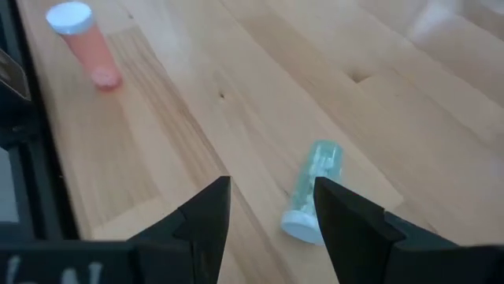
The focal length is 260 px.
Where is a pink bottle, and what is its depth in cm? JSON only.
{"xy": [68, 16], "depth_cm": 16.4}
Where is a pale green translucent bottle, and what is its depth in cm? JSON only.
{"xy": [323, 166], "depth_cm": 16.3}
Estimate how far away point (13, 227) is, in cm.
15.3
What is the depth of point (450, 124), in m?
0.205
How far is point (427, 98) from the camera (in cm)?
21.9
